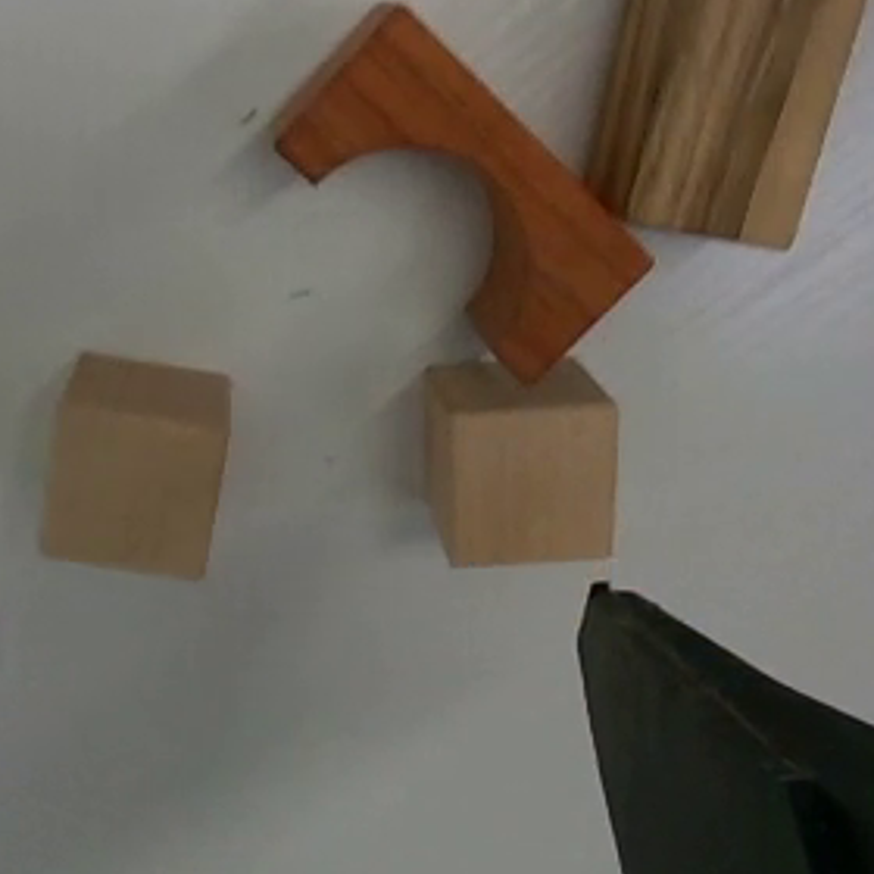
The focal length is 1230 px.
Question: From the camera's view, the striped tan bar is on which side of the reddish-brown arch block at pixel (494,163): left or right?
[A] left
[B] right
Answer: [B] right

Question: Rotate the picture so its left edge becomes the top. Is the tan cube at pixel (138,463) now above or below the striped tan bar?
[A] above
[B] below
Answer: [A] above

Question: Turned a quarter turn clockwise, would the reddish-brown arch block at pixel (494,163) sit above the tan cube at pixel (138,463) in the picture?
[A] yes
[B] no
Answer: [B] no

